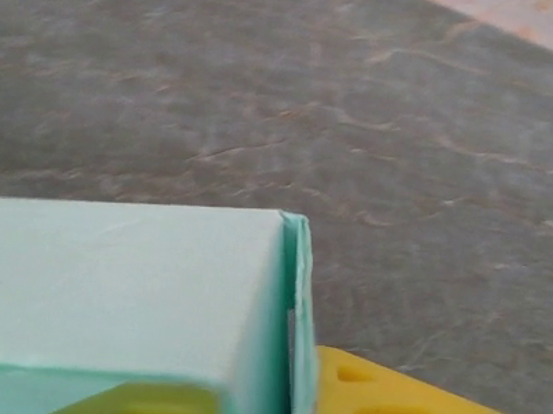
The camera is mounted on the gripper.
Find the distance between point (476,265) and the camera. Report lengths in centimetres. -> 24.9 cm
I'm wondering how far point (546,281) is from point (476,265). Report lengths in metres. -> 0.034 m
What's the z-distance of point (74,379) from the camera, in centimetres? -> 8.0 cm
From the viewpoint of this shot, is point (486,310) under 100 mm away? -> no
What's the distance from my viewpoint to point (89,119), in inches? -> 10.4 in
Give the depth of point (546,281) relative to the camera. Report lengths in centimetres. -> 25.0 cm
